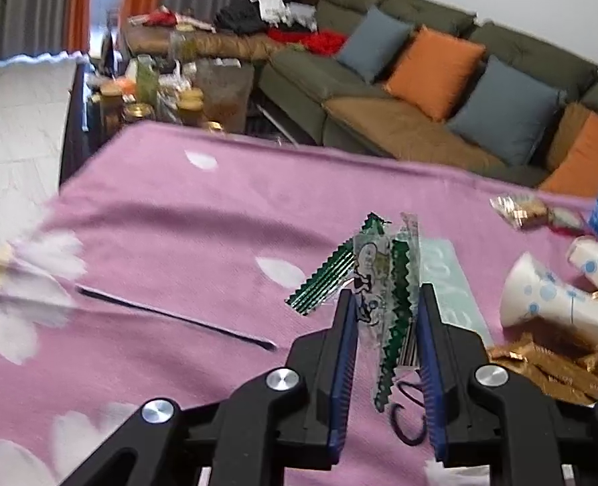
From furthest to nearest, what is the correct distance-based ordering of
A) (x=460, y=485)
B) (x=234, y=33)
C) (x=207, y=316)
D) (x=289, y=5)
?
(x=289, y=5) → (x=234, y=33) → (x=207, y=316) → (x=460, y=485)

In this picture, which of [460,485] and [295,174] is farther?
[295,174]

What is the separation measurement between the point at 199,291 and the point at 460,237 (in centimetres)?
20.3

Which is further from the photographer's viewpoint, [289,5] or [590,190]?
[289,5]

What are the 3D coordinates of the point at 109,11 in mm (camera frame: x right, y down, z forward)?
(-1662, -1785, 2729)

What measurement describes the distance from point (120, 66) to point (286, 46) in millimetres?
1142

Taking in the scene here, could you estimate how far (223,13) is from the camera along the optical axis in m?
2.373

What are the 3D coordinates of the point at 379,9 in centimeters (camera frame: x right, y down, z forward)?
(43.0, -136.5, 210.2)

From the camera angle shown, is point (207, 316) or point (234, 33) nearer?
point (207, 316)

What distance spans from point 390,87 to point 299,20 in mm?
1112

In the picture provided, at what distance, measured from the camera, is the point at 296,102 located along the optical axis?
1885mm

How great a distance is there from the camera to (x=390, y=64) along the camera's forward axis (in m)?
1.924

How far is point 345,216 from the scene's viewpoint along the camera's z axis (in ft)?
0.997

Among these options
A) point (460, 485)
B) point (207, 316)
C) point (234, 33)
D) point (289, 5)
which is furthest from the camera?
point (289, 5)

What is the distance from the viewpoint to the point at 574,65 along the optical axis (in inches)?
48.74

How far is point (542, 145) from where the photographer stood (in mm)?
1316

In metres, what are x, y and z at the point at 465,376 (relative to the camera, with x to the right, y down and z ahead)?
(0.033, 0.029, 0.078)

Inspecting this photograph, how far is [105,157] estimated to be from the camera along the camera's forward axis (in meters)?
0.315

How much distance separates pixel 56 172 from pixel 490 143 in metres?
1.756

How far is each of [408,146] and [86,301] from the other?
4.164 feet

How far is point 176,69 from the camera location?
1.254 meters

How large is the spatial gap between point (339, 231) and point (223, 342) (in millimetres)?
125

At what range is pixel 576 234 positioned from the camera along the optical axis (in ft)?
1.138
